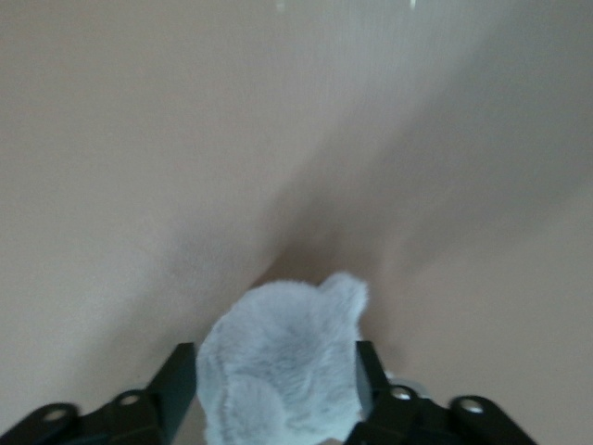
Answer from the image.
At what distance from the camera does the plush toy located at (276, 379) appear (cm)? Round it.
16
